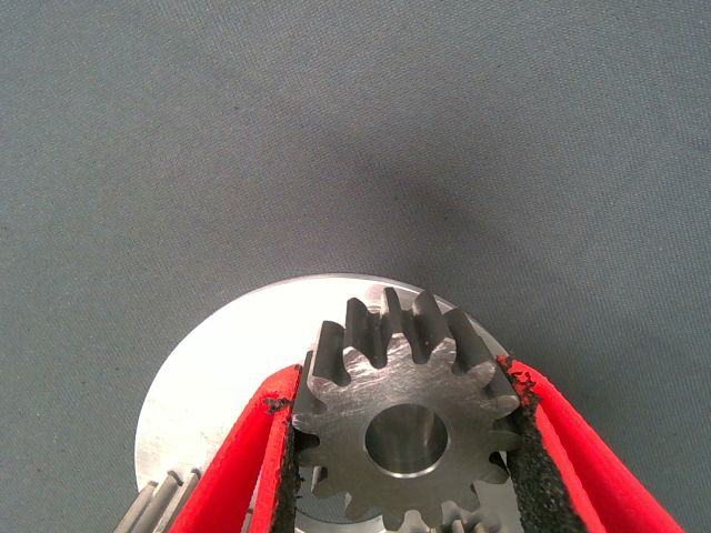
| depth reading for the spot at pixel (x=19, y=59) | 12.0 centimetres. |
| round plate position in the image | (x=212, y=379) |
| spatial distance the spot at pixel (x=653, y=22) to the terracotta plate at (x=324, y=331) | Not visible. |
